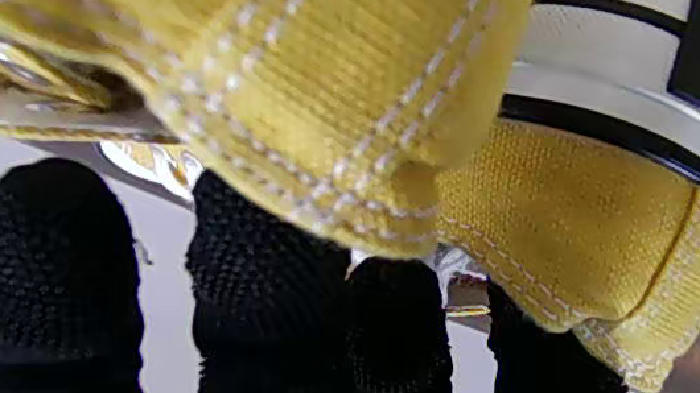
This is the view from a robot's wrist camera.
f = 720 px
Which is the more distant of the spot at pixel 135,29 and the spot at pixel 24,327?
Answer: the spot at pixel 24,327
Say whether the spot at pixel 296,56 is located less than 1.2 in from the camera that shot this. Yes or no?
Answer: no
What is the distance between the camera and the spot at pixel 263,42?
Answer: approx. 2.1 in
At what distance from the camera does the spot at pixel 383,3 appear?
Answer: approx. 2.1 in
Which is closer to where the photo was taken from, the spot at pixel 326,21 or the spot at pixel 169,294?
Answer: the spot at pixel 326,21
From the spot at pixel 326,21, how far is the spot at pixel 383,3?
Answer: approx. 0.2 in
I need the actual distance from the spot at pixel 24,327 to the spot at pixel 296,56, not the on-screen one.
Answer: approx. 2.2 in
